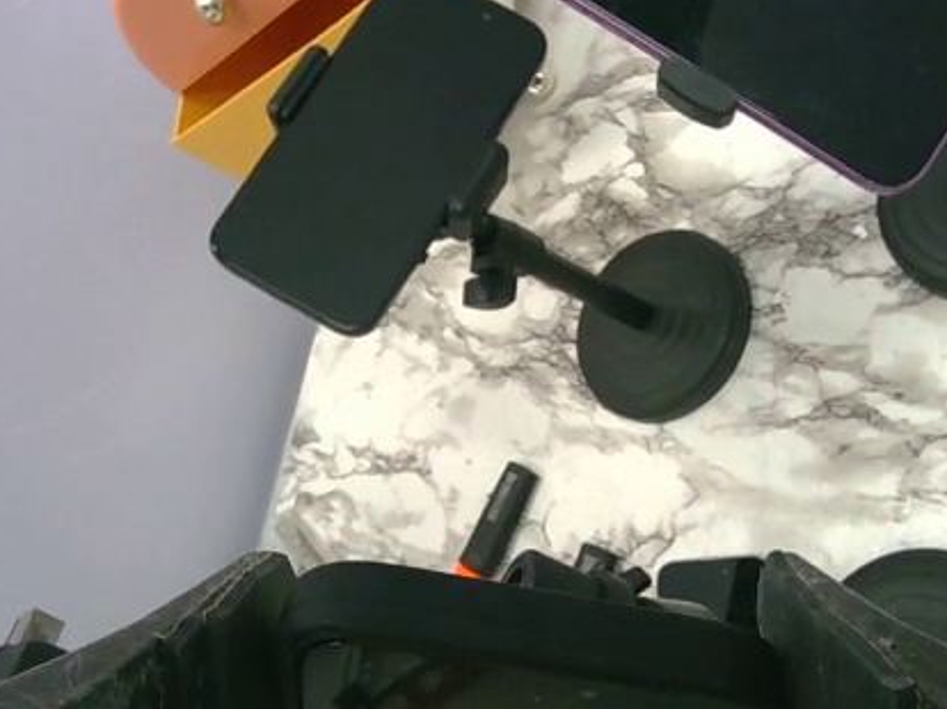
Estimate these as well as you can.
Is the gripper to the right of the phone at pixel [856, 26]? Answer in JSON.
=> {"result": false}
Would a 30 centimeters advance along the gripper axis move the fingertips beyond the level of the phone? Answer in JSON.
=> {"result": true}
